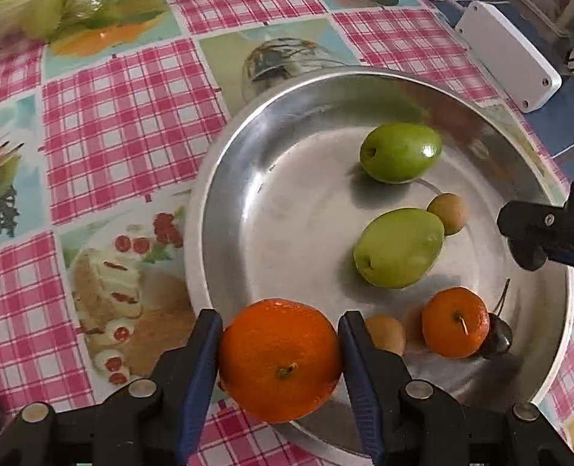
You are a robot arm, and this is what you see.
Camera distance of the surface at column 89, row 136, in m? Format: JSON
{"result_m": 0.203}

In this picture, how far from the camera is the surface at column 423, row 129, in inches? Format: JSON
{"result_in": 7.9}

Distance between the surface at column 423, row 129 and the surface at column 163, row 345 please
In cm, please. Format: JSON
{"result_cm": 18.6}

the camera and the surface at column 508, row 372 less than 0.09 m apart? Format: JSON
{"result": false}

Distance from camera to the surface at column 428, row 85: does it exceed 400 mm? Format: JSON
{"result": false}

